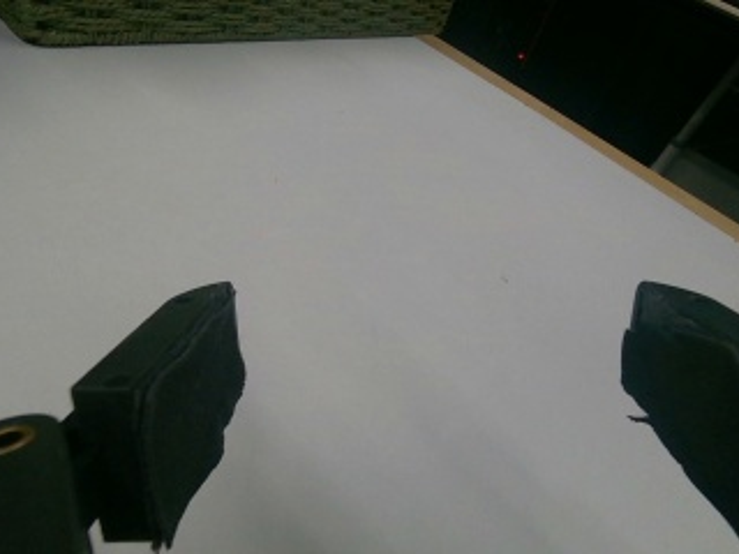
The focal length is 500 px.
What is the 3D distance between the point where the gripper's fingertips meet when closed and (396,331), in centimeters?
8.8

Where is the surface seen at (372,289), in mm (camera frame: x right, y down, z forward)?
(2, 5, 213)

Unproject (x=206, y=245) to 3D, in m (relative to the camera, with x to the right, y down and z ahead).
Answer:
(-0.065, -0.012, 0.203)

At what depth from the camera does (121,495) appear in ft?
0.216

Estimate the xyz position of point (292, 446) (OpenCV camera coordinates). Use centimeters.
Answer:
(-2.3, 5.1, 15.3)

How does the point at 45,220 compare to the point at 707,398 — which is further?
the point at 45,220

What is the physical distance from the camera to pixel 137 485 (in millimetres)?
65

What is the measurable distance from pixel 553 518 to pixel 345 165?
0.197 metres

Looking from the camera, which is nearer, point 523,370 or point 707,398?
point 707,398

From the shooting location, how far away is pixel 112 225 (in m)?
0.197

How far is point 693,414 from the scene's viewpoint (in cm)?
7.6

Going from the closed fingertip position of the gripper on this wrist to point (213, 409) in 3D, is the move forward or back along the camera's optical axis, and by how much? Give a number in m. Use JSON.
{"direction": "back", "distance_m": 0.028}

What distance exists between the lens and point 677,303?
8.3 cm

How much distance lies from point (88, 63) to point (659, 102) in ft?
5.326

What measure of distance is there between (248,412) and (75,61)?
0.232m

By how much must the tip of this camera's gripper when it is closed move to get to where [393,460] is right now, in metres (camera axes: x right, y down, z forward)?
(-0.005, 0.052, 0.047)

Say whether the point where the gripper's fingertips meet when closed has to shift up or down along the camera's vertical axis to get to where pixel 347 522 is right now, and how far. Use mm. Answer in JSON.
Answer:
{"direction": "down", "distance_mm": 63}

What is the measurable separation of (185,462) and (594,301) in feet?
0.751

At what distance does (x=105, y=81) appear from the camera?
0.269 metres

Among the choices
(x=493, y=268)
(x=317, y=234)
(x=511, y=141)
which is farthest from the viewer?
(x=511, y=141)

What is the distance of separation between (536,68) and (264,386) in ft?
6.374

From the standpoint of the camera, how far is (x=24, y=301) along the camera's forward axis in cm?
16.2

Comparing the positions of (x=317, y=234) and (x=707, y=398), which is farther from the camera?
(x=317, y=234)

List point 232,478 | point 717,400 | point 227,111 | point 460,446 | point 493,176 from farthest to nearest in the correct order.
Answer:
point 493,176
point 227,111
point 460,446
point 232,478
point 717,400

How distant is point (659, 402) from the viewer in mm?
85

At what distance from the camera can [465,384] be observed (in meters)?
0.189

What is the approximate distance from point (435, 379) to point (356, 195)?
11.3 centimetres
